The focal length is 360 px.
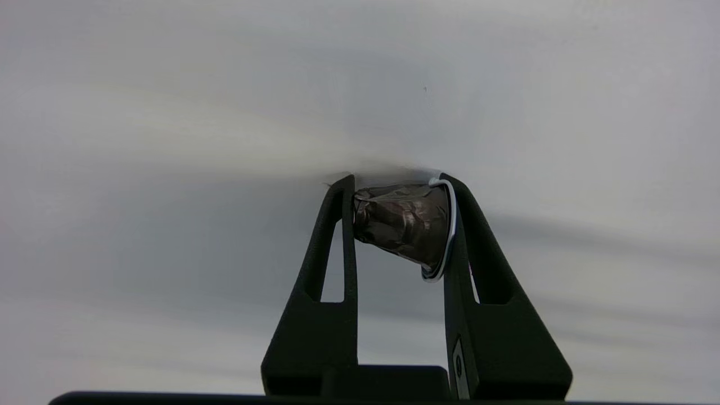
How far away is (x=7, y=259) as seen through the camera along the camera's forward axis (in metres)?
0.138

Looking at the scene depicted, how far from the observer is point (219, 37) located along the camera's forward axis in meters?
0.103

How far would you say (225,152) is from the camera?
11.7cm

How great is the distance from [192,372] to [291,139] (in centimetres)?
12.3

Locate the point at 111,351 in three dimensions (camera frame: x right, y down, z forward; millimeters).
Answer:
(-111, 66, 161)

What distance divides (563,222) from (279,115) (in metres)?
0.107

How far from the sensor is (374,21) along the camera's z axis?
103mm

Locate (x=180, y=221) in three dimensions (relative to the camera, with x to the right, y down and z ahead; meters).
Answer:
(-0.065, 0.006, 0.131)

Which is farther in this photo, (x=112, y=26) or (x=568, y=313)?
(x=568, y=313)

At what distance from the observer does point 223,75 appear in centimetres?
10.6

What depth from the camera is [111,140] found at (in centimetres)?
11.6

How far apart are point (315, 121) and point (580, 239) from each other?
4.24 inches

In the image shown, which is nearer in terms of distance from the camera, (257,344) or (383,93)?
(383,93)

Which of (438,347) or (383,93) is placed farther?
(438,347)

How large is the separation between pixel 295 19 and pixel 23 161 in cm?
10.1

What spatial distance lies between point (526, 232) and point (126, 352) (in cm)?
17.7

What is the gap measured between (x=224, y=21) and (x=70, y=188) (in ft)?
0.261

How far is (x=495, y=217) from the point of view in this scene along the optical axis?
12.9 centimetres

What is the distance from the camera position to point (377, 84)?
0.108 m

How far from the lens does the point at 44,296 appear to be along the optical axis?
0.148m

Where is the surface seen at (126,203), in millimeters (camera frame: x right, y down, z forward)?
(-82, -1, 127)
